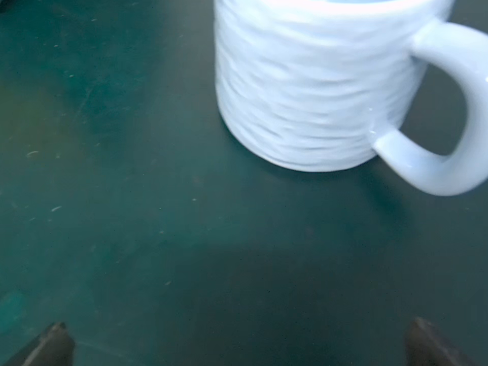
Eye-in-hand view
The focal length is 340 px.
Which way is the blue mug @ (326, 62) from the fingertips, left or right, and how far (centimeters)?
=> I'd say 3.3cm to the right.
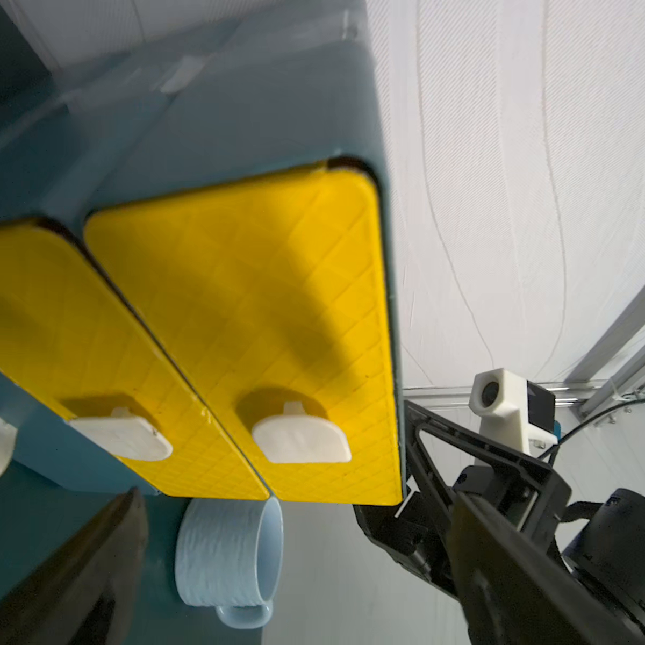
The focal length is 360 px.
Which way is the light blue mug from the fingertips, left or right, and how far (centimeters)?
=> I'd say 6.5cm to the left.
